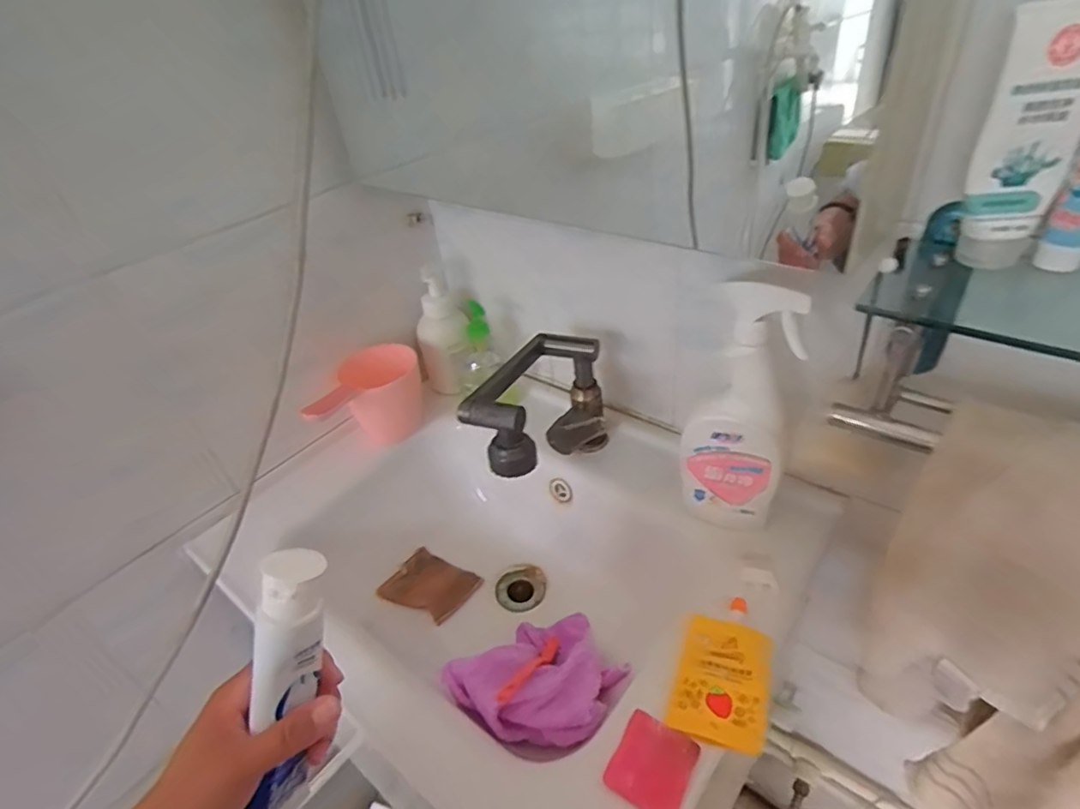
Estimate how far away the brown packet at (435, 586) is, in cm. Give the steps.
Endpoints: (376, 592), (482, 579)
Physical size ~ 13.7 cm
Apparent size = sqrt((482 - 376)**2 + (592 - 579)**2) = 107 px
Focal length ~ 590 px
Distance = focal length * physical size / apparent size = 590 * 13.7 / 107 = 75.5 cm
